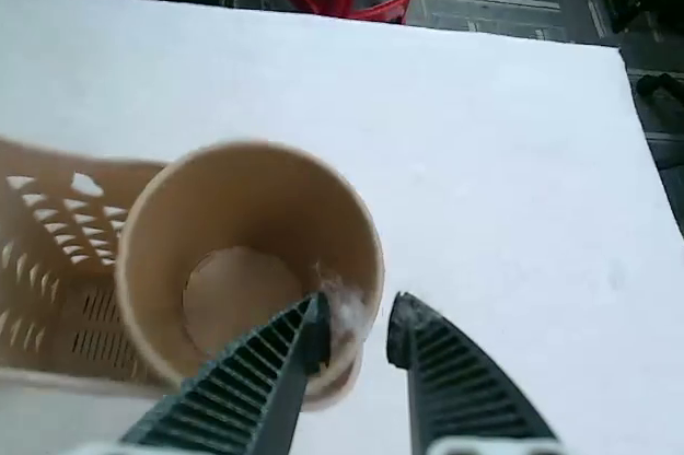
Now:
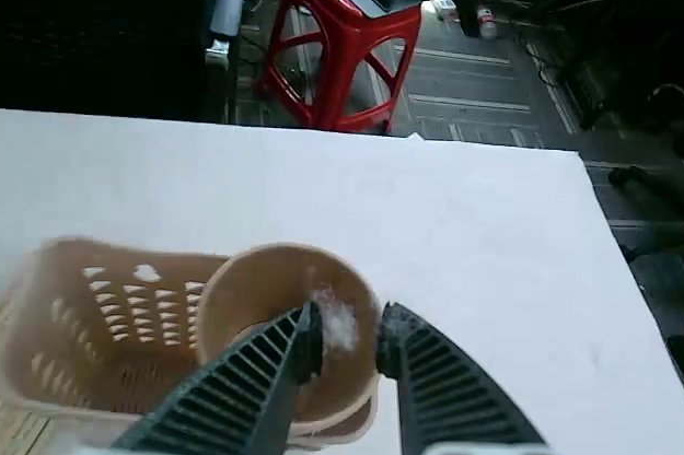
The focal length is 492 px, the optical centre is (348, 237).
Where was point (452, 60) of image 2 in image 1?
out of view
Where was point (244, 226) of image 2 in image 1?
[231, 130]
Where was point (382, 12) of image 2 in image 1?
out of view
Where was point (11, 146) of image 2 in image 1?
out of view
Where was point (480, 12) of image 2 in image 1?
out of view
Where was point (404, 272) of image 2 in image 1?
[416, 187]
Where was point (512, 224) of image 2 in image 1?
[543, 133]
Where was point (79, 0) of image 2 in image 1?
out of view
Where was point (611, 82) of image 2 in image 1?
out of view
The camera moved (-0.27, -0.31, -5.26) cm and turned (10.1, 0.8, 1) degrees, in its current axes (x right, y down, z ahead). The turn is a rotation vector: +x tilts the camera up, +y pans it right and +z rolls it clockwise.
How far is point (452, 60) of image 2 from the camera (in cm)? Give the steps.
In image 1: out of view, so can't triangulate
Estimated depth ≈ 173.9 cm
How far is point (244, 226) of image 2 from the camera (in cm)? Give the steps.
In image 1: (231, 130)
Lens distortion: small
With the camera's turn undone = (231, 130) rotated by (-10.1, -0.8, -1) degrees = (225, 220)
Parallax in x = 225 − 244 = -19 px
Pixels from centre = 225 − 348 = -123 px
Depth = (focal length × move right − pixels from centre × move ahead) / parallax = (492 × (-0.27) − (-123) × (-5.26)) / (-19) = (-132.84 − 646.98) / (-19) = -779.82 / (-19) = 41.0 cm
